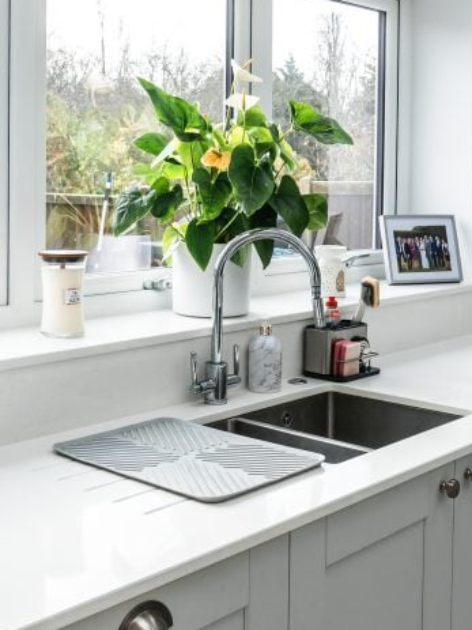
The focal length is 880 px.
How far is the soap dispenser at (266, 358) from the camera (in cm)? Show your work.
Endpoints: (263, 323), (264, 393)
Real size ≈ 16.5 cm
Size in pixels = √((264 - 263)² + (393 - 323)²) = 70 px
Distance from the camera = focal length × real size / size in pixels = 880 × 16.5 / 70 = 207.4 cm
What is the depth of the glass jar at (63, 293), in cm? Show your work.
Endpoints: (62, 249), (62, 338)
Real size ≈ 18.8 cm
Size in pixels = 338 - 249 = 89 px
Distance from the camera = focal length × real size / size in pixels = 880 × 18.8 / 89 = 185.9 cm
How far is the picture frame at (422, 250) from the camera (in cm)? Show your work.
Endpoints: (384, 250), (460, 250)
Real size ≈ 25.5 cm
Size in pixels = 460 - 384 = 76 px
Distance from the camera = focal length × real size / size in pixels = 880 × 25.5 / 76 = 295.3 cm
